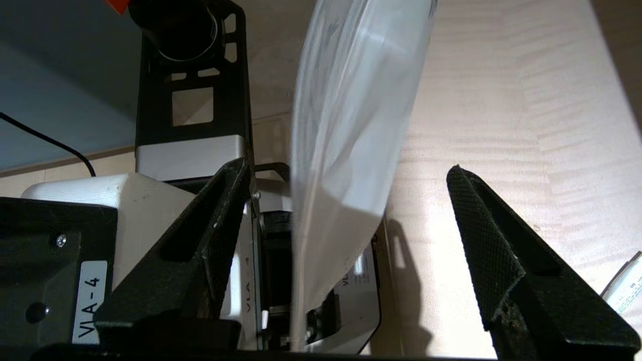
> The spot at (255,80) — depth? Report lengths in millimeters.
1252 millimeters.
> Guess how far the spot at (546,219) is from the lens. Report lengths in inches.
10.0 inches.
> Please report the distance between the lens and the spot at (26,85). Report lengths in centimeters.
79.8 centimeters.
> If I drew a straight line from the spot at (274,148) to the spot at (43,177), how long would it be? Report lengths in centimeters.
93.0 centimeters.
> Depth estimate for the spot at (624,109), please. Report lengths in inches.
10.5 inches.
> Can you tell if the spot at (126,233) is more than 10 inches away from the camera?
No.
